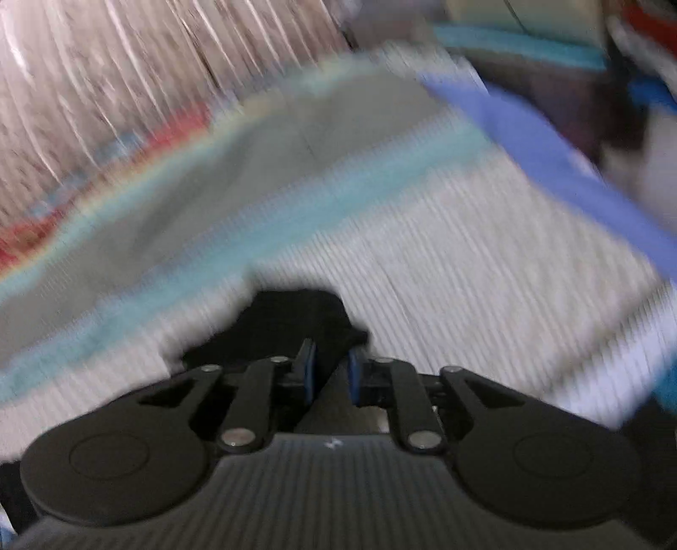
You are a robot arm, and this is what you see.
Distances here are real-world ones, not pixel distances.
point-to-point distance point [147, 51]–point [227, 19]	27.7 cm
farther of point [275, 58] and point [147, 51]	point [275, 58]
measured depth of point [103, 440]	4.7 cm
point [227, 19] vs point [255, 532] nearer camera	point [255, 532]
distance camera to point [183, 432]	5.6 cm
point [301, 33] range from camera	82.4 cm
